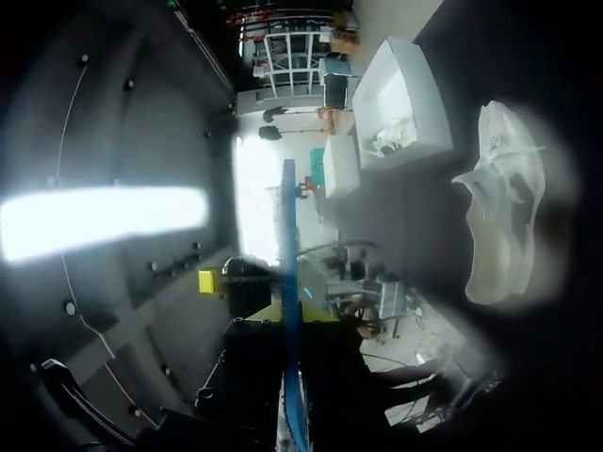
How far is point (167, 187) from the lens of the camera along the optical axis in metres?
2.854

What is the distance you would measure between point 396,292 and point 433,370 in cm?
92.2

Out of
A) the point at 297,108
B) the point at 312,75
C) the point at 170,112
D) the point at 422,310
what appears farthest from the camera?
the point at 297,108

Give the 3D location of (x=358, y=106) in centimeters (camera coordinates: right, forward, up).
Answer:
(22.8, 59.7, 43.4)

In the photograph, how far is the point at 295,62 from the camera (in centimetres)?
299.1

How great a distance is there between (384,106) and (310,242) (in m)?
3.984

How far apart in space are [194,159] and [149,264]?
2.355 metres

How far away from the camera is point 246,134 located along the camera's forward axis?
14.546ft

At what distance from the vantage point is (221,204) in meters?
4.644

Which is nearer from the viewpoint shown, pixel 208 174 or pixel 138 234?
pixel 138 234

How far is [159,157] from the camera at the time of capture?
8.381 feet

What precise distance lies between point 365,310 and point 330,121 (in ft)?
13.120

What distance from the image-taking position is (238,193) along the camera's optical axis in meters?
4.555

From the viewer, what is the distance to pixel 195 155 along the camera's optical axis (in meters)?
3.660

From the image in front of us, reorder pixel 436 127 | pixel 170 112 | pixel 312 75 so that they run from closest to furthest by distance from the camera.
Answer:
1. pixel 436 127
2. pixel 170 112
3. pixel 312 75

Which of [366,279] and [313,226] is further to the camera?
[313,226]

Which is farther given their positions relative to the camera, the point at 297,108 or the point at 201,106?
the point at 297,108

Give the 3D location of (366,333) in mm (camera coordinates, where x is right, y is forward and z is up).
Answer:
(995, 2350, -1480)

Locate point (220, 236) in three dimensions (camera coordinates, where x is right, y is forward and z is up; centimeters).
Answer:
(-186.4, 474.6, -24.2)

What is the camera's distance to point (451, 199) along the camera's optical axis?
32.8 centimetres

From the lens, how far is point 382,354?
229.7cm

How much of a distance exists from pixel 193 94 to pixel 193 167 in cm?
158.3

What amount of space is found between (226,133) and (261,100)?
3.989 feet
